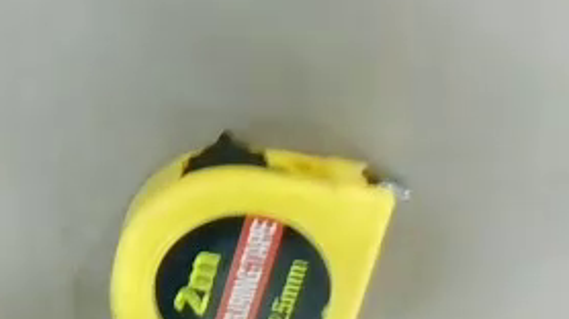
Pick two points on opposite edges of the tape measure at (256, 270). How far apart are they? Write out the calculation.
Physical size ≈ 5.5 cm
Opposite edges: (124, 231), (361, 302)
Apparent size = sqrt((361 - 124)^2 + (302 - 231)^2) = 247 px
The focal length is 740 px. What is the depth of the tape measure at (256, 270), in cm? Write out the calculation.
Depth = focal length * physical size / apparent size = 740 * 5.5 / 247 = 16.5 cm
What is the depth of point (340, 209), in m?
0.15
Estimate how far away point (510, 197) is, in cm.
17.3
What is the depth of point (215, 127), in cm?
16.9
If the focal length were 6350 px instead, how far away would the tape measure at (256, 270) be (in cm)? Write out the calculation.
Depth = focal length * physical size / apparent size = 6350 * 5.5 / 247 = 141.4 cm
